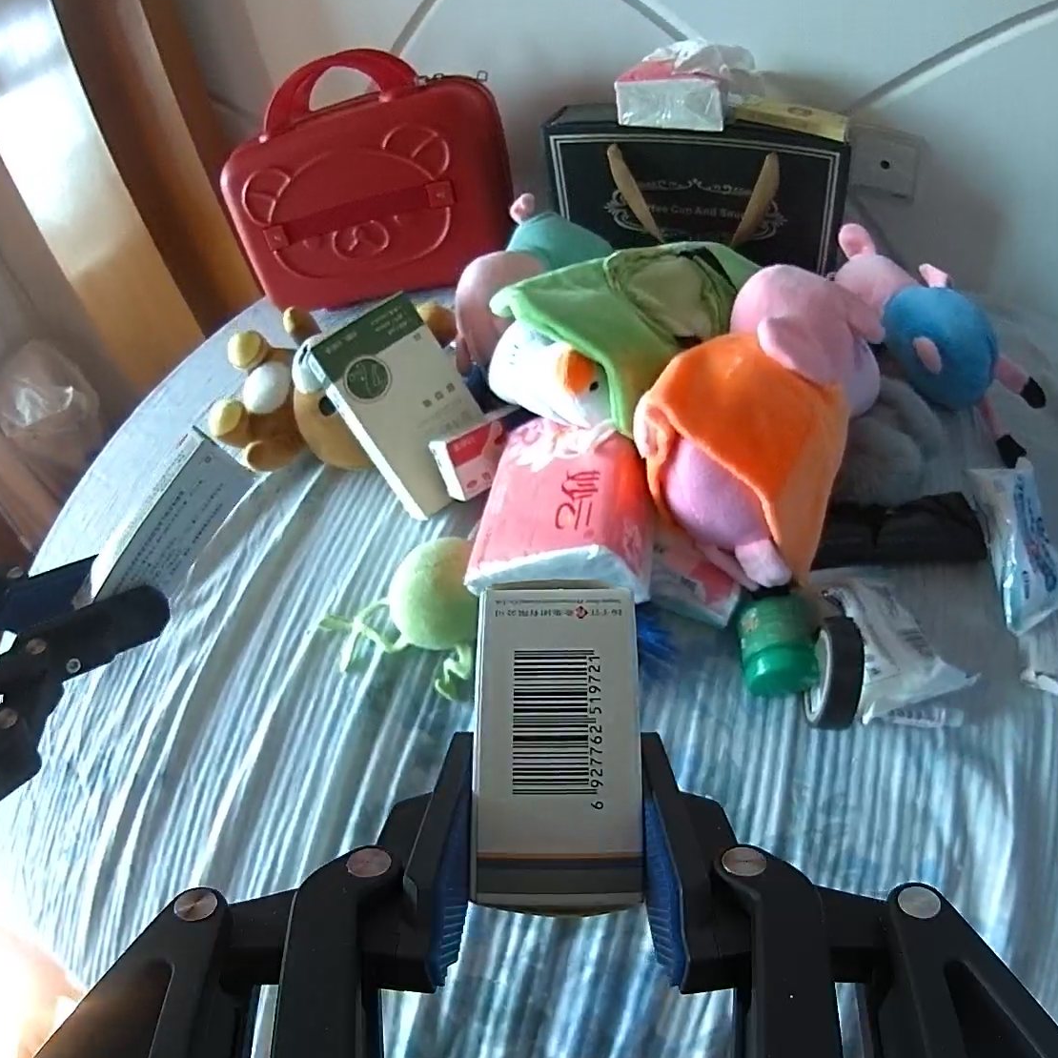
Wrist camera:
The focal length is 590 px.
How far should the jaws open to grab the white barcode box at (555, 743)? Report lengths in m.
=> The white barcode box at (555, 743): about 0.03 meters.
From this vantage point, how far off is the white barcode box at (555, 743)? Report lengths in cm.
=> Approximately 10 centimeters.
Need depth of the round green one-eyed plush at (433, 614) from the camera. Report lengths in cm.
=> It's 29 centimeters away.
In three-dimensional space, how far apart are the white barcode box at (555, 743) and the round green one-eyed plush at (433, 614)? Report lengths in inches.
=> It's about 8 inches.
